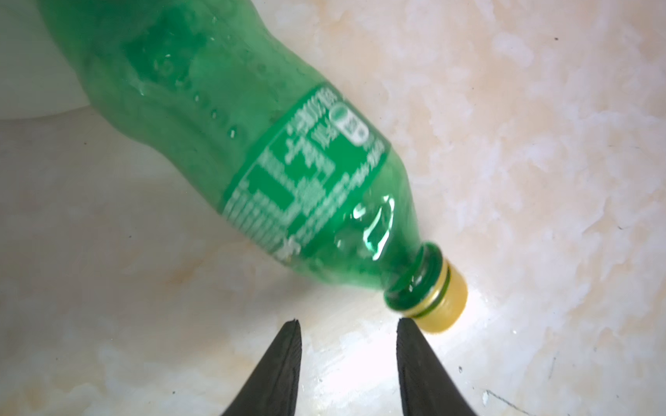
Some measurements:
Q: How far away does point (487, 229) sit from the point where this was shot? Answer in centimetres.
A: 14.2 cm
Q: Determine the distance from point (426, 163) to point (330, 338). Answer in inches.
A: 3.9 in
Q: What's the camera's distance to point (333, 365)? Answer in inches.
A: 5.5 in
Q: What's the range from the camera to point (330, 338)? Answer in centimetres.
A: 13.8 cm
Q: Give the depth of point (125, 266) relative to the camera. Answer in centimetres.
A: 13.0 cm
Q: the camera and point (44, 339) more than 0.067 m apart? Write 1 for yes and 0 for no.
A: 1
